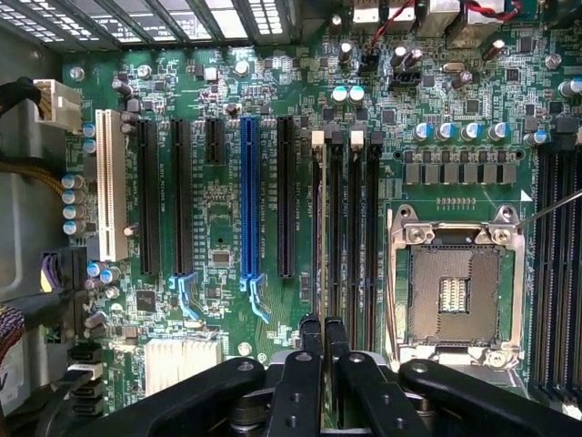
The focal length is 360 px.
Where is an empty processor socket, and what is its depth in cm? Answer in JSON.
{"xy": [456, 288], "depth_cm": 20.2}
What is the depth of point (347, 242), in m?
0.20
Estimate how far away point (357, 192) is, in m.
0.20
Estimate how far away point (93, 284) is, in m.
0.21
